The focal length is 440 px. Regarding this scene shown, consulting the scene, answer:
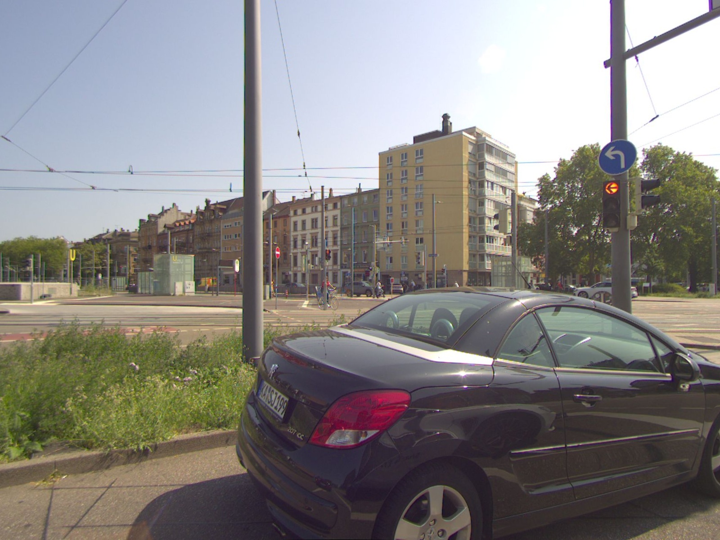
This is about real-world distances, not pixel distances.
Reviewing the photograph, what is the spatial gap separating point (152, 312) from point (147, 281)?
132 feet

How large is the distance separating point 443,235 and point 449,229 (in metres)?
1.25

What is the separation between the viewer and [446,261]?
67.0 m

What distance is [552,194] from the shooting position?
68.9 metres

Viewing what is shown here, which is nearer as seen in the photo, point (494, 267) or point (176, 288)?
point (176, 288)

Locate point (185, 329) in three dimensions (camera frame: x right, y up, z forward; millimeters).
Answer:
(-5112, -1673, 12730)

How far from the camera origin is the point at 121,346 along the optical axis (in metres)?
6.29

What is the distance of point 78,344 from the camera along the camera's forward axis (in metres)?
6.00

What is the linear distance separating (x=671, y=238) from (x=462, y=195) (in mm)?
27268

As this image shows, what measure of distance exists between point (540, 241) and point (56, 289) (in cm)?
5848

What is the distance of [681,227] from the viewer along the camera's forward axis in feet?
184

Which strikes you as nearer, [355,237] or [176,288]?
[176,288]

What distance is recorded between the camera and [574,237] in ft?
219

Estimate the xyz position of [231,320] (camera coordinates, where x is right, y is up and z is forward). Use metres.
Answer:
(-2.07, -0.78, 7.08)

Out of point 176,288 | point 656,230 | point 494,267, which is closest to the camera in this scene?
point 176,288

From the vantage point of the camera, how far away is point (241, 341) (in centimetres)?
593

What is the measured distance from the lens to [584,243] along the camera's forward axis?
6154 centimetres

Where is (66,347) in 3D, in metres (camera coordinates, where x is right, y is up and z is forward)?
(-4.00, -1.02, 5.88)

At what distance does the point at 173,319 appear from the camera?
15.9 meters

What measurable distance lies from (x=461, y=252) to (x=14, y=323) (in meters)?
57.9

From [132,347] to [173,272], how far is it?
141 feet

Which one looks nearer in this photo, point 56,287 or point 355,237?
point 56,287

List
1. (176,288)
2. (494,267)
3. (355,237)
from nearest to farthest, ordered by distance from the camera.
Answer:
(176,288)
(494,267)
(355,237)
